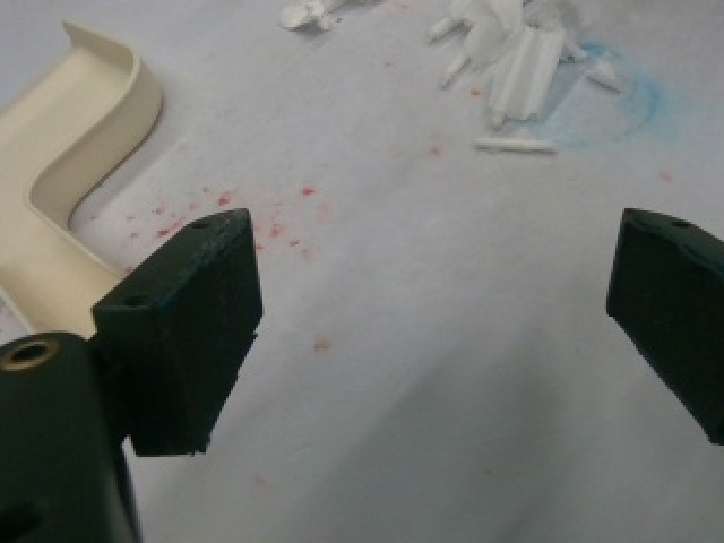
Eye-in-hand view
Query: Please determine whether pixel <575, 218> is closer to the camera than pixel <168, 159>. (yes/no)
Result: yes
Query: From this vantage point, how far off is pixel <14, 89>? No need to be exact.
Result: about 27 cm
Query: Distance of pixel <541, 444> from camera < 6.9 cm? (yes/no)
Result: no
